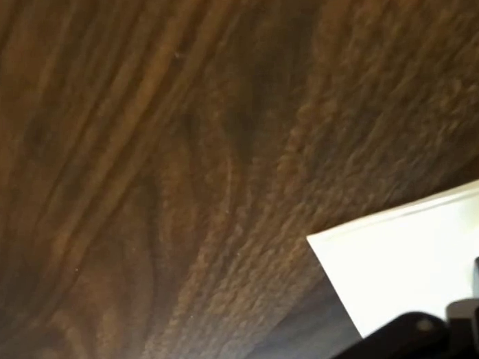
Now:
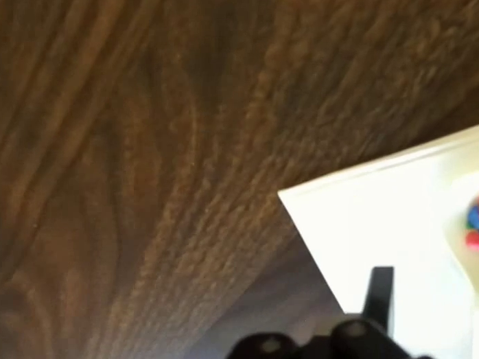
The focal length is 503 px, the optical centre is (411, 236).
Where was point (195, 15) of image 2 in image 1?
[232, 78]
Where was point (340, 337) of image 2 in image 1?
on the gripper
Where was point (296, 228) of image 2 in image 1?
[323, 270]
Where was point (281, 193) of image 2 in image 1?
[309, 237]
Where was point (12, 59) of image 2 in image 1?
[62, 120]
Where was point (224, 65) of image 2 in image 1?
[258, 122]
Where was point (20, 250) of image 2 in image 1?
[61, 292]
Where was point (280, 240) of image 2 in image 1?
[307, 281]
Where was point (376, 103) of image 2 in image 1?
[401, 154]
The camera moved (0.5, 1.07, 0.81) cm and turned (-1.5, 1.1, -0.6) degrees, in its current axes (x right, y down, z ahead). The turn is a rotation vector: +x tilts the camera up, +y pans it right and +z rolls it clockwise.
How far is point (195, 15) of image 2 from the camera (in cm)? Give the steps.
Match in image 1: (232, 78)
Lens distortion: small
Corrected for the turn = (232, 78) rotated by (1.5, -1.1, 0.6) degrees = (221, 60)
Parallax in y = 60 − 15 = 45 px
Pixels from centre = 60 − 236 = -176 px
Depth = (focal length × move down − pixels from centre × move ahead) / parallax = (503 × 1.07 − (-176) × 0.81) / 45 = (538.21 − (-142.56)) / 45 = 680.77 / 45 = 15.1 cm
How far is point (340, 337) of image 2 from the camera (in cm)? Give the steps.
Match in image 1: it moves with the camera, so can't triangulate
Estimated depth ≈ 11.5 cm
